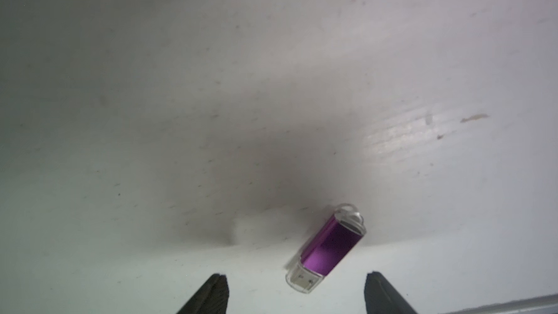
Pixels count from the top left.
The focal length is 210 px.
measured depth of the aluminium rail	13.1 centimetres
measured fingertip distance to the purple usb flash drive	2.0 centimetres
the aluminium rail lateral offset from jaws	11.9 centimetres to the right
gripper line to the aluminium rail, vertical (wrist cam)	4.9 centimetres down
